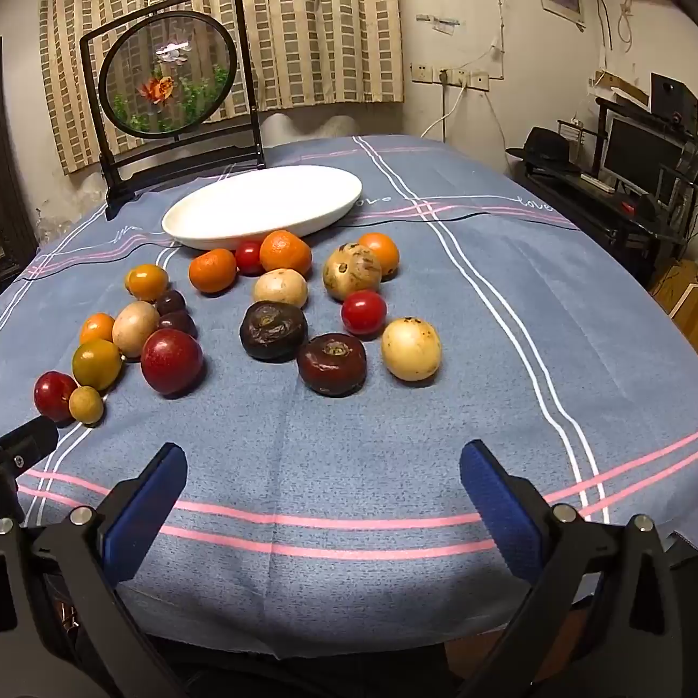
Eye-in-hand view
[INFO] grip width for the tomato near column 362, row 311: 3.0 centimeters.
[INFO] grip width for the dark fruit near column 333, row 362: 3.9 centimeters.
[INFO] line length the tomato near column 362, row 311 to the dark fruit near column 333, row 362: 4.6 centimeters.
